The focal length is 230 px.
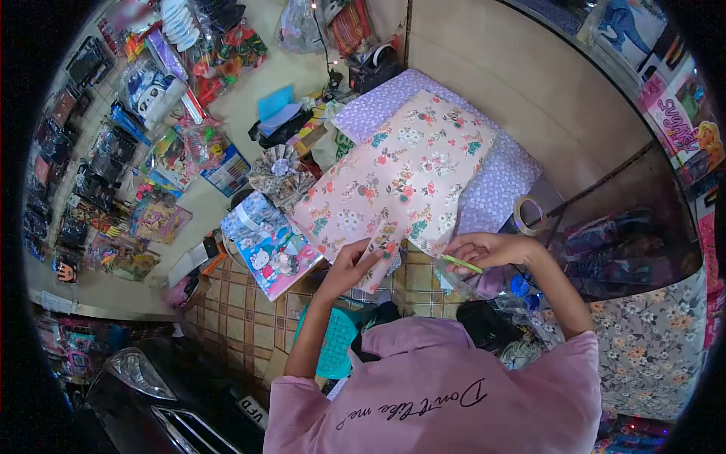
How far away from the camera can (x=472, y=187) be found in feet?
1.654

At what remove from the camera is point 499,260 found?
324mm

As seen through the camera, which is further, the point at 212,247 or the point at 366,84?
the point at 212,247

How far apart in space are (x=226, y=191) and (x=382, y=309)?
1.293m

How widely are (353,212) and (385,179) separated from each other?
8.9 cm

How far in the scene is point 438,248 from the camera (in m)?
0.426

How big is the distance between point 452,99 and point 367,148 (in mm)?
339

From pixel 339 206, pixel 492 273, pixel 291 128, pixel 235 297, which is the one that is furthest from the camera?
pixel 235 297

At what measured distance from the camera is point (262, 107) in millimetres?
1091

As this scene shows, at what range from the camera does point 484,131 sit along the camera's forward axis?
0.443m

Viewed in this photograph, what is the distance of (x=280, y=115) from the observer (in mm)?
1066

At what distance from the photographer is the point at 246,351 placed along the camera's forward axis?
1301 mm

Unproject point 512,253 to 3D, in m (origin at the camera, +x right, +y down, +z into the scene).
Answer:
(0.207, 0.044, 0.316)

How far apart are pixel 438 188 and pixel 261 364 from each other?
1.659 metres

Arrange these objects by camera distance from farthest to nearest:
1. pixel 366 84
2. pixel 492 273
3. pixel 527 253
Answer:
pixel 492 273 → pixel 366 84 → pixel 527 253

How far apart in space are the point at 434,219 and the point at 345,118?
36.8 centimetres

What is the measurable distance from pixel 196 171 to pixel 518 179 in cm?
135.4

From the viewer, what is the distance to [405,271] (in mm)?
1448

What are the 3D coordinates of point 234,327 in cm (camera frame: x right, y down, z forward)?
(-105.3, 74.8, 133.8)

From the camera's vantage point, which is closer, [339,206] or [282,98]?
[339,206]

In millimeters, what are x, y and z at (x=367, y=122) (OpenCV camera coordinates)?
(-27, -266, 563)

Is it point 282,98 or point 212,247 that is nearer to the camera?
point 282,98

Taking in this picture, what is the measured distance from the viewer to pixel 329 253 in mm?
450
